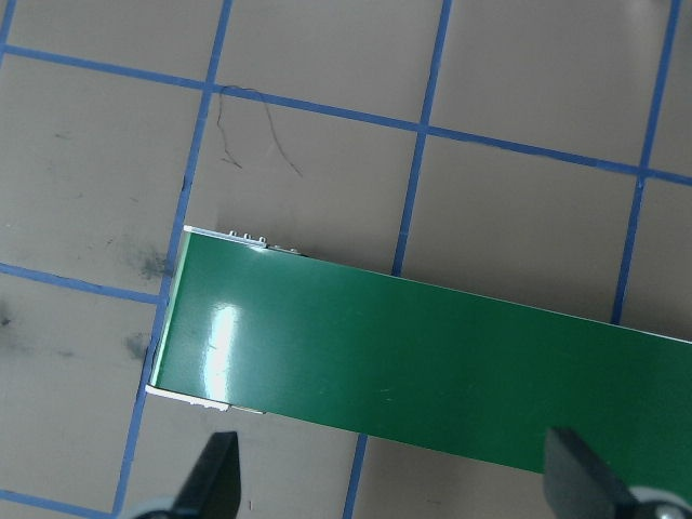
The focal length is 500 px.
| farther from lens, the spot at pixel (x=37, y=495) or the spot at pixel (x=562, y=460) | the spot at pixel (x=37, y=495) |
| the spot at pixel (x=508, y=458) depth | 459 mm |
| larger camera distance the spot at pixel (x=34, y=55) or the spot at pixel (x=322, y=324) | the spot at pixel (x=34, y=55) |
